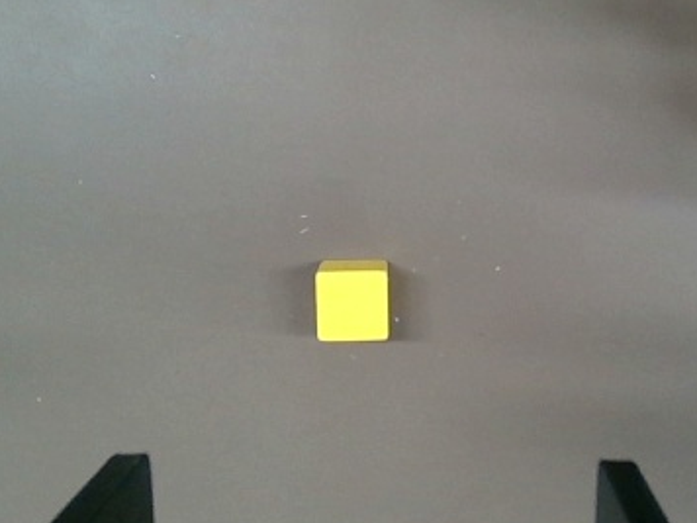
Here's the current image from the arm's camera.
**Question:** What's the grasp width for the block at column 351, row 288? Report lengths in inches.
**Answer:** Close to 2 inches.

